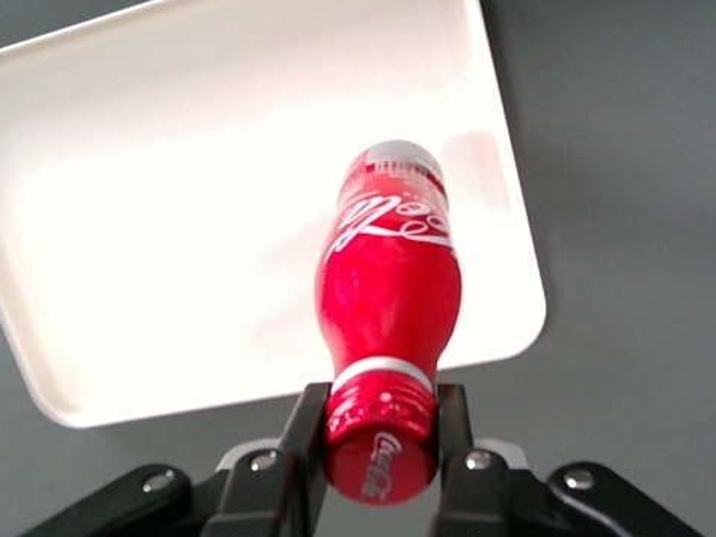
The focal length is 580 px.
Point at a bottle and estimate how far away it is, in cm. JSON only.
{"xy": [388, 282], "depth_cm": 15.8}
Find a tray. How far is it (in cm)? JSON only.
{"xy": [152, 202], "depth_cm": 38.6}
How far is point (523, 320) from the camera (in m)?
0.370
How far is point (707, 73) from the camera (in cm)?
32.8
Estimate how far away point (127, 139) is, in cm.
37.8
